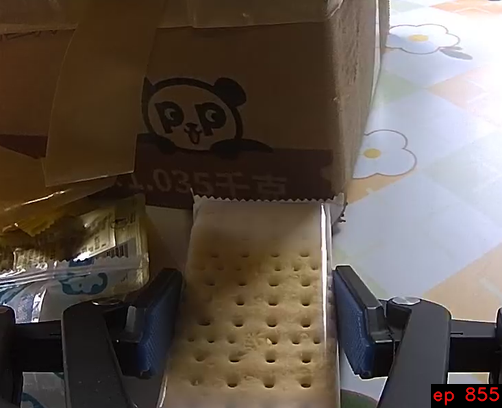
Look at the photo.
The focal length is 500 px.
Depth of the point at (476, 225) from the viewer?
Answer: 19.5 cm.
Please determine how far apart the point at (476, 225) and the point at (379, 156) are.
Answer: 6.4 cm.
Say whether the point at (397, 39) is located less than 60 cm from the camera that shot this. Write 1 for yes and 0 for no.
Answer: 1
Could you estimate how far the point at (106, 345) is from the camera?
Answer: 8.2 cm.
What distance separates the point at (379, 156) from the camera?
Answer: 24.1 cm.
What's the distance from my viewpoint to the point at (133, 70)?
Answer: 15.3 cm.
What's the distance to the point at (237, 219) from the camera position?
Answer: 16.2 cm.
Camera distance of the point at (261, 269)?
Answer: 14.4 cm.
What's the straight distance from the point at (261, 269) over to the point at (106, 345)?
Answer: 6.9 cm.
